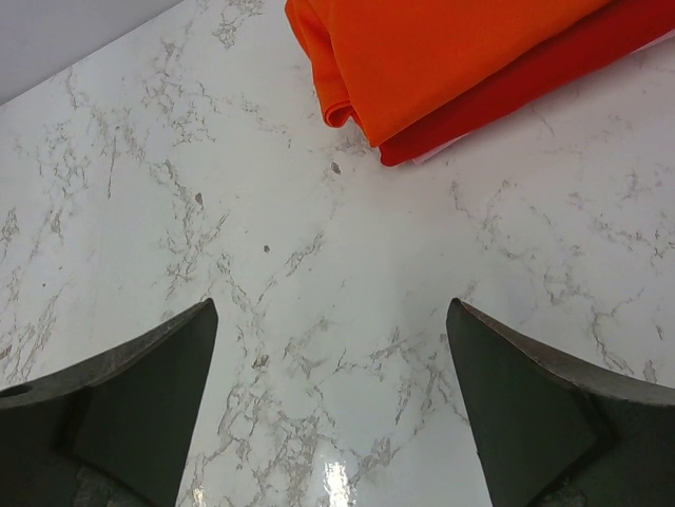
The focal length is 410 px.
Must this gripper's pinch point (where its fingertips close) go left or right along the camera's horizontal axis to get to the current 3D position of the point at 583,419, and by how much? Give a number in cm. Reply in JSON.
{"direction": "right", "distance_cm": 4.4}

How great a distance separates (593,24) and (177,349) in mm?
258

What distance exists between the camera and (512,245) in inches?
9.51

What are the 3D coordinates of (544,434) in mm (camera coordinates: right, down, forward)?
(42, 36, 82)

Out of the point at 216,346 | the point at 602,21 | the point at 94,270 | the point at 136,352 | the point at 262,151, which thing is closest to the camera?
the point at 136,352

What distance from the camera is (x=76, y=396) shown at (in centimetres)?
7.1

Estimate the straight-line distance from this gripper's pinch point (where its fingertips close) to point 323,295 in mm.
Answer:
127

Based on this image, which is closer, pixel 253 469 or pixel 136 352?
pixel 136 352

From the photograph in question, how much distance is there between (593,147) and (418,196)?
4.24 inches

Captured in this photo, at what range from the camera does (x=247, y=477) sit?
247mm

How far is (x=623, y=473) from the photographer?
0.06 metres

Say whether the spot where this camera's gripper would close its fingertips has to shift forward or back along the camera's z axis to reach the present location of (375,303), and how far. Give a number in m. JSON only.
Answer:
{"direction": "forward", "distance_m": 0.110}

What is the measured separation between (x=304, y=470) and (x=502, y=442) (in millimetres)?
165

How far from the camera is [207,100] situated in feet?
1.35

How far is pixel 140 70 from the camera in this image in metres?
0.48

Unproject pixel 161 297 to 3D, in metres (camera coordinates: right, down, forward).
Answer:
(-0.140, 0.035, 0.331)

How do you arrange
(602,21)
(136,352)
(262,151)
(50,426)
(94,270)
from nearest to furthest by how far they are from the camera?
(50,426), (136,352), (602,21), (262,151), (94,270)

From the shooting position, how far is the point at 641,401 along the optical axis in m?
0.06

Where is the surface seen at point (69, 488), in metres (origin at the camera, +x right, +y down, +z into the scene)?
(-0.046, 0.040, 0.070)

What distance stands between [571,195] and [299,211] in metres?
0.18

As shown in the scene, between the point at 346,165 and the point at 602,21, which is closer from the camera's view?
the point at 602,21

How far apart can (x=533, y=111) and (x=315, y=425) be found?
24.3 centimetres

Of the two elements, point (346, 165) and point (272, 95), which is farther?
point (272, 95)

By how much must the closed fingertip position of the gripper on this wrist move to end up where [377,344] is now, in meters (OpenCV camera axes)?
(0.027, 0.034, 0.100)

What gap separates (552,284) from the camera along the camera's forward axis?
8.85 inches

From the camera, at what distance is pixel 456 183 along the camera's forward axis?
27.1 centimetres

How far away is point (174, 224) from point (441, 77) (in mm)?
250
